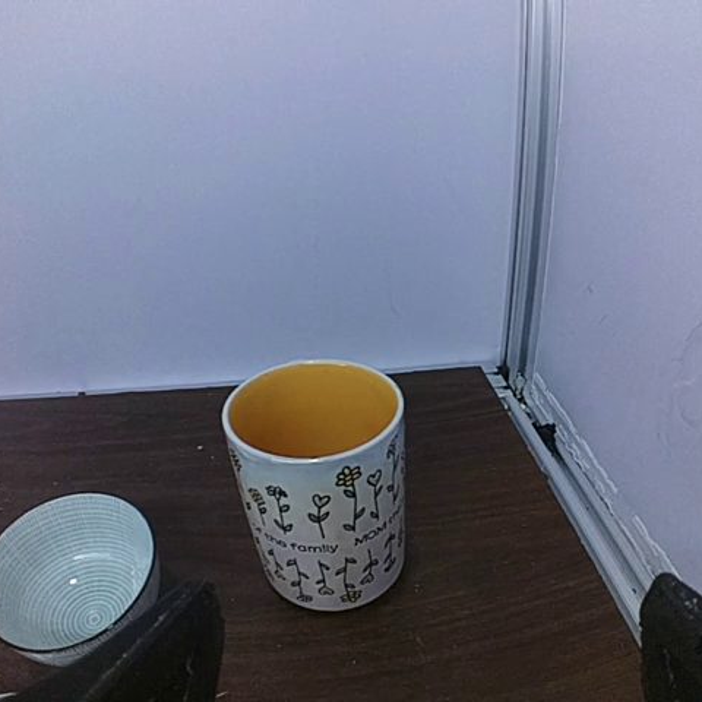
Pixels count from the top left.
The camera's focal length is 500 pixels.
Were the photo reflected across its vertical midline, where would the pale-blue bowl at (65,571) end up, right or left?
right
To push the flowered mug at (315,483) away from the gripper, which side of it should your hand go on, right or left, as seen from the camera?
right
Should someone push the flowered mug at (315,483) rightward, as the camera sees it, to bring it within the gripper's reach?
yes
